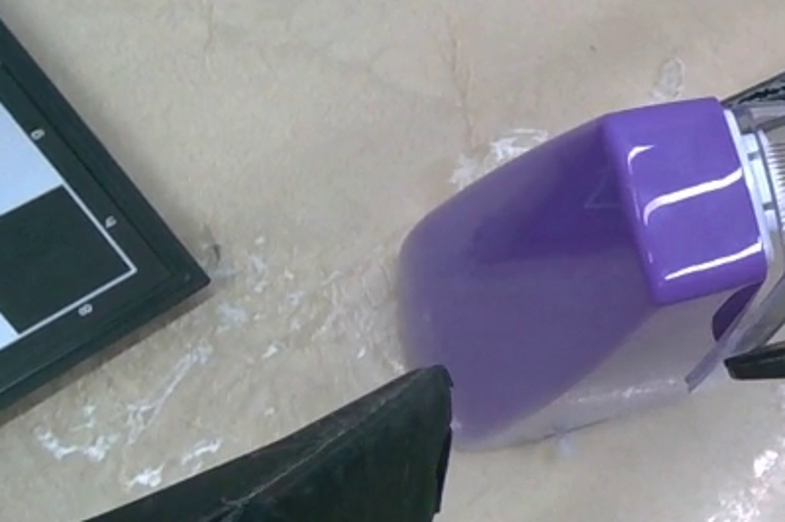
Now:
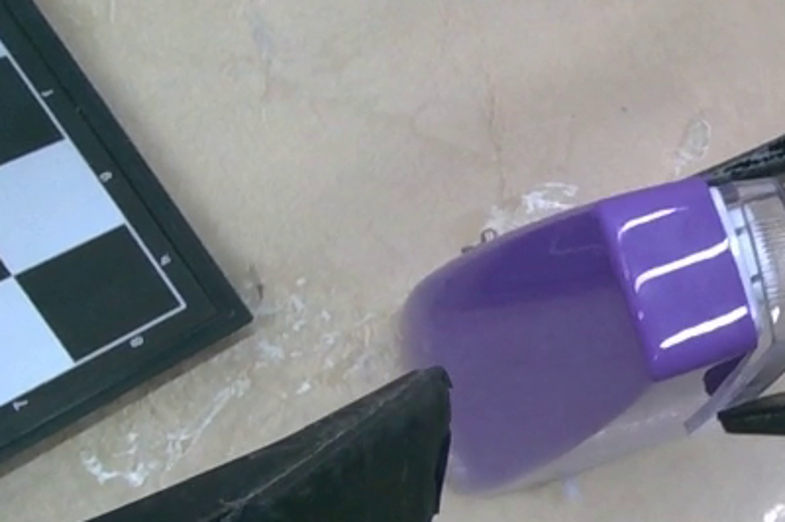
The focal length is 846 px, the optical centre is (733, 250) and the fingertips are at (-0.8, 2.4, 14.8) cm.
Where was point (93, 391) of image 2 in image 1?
[42, 363]
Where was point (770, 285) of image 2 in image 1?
[784, 213]
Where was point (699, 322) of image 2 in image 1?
[710, 254]
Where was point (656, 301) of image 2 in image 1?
[666, 229]
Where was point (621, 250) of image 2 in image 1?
[630, 176]
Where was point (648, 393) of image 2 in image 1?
[650, 321]
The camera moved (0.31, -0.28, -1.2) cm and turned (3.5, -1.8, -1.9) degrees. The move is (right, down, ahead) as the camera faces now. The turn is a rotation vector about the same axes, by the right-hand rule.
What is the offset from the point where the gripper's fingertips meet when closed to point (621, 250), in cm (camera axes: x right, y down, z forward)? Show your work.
Same point in image 1: (630, 176)
Lens distortion: too large to triangulate
Estimated depth ≈ 16.6 cm
Right of the camera = (x − centre x) × depth / focal length = (621 − 733) × 16.6 / 846 = -2.2 cm
Down from the camera = (y − centre y) × depth / focal length = (250 − 250) × 16.6 / 846 = 0.0 cm
From the fingertips = (right, down, depth) − fingertips = (-2.2, 0.0, 16.6) − (-0.8, 2.4, 14.8) = (-1.4, -2.4, 1.8) cm
Between the fingers? no
